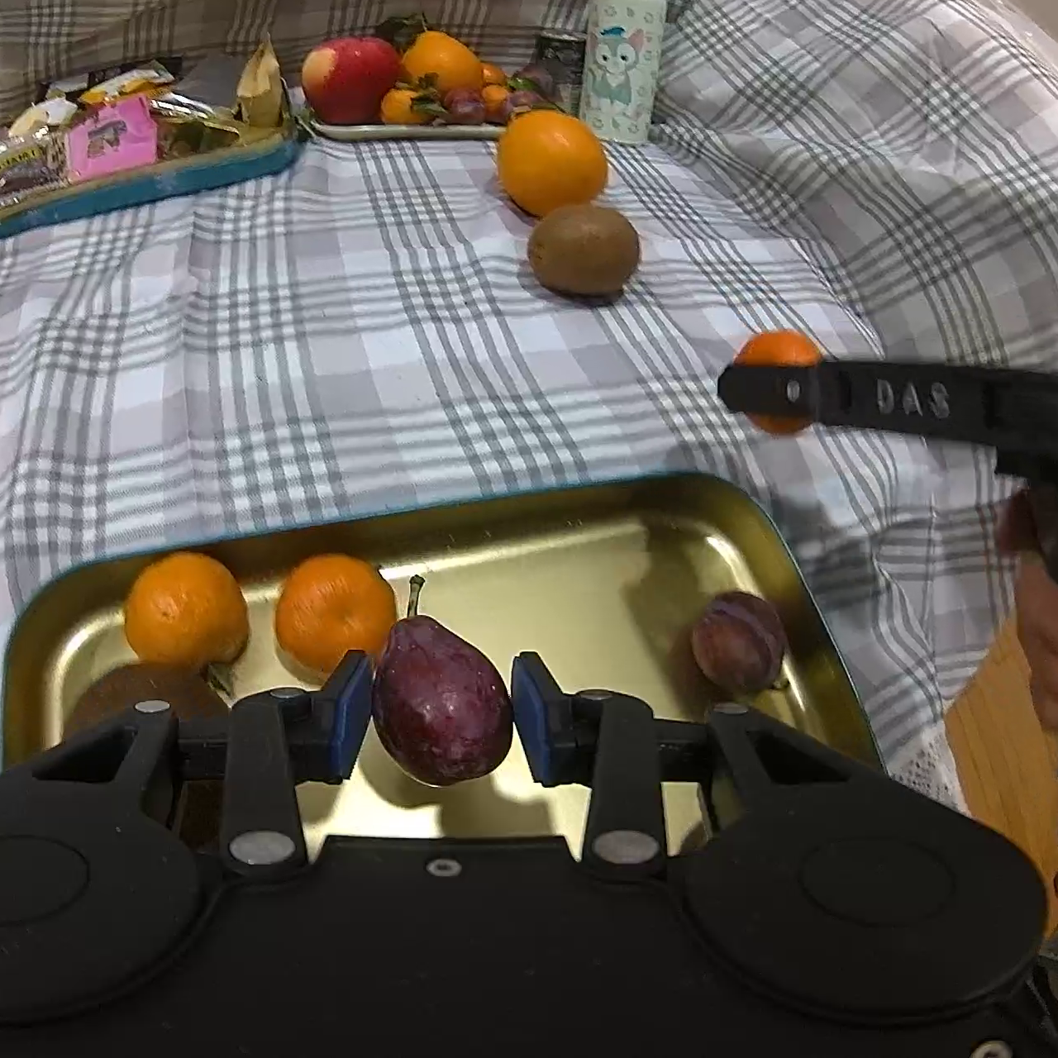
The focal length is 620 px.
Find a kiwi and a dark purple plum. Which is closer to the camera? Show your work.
Kiwi: pixel (583, 250), depth ≈ 28.6 cm
Dark purple plum: pixel (440, 712), depth ≈ 13.3 cm
Depths: 13.3 < 28.6
Closer: dark purple plum
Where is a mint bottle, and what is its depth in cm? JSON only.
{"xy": [623, 63], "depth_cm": 39.0}
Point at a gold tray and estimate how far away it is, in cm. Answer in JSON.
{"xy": [574, 512], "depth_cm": 25.3}
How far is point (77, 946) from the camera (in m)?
0.039
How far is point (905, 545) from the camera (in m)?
0.296
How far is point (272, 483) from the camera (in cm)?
23.7
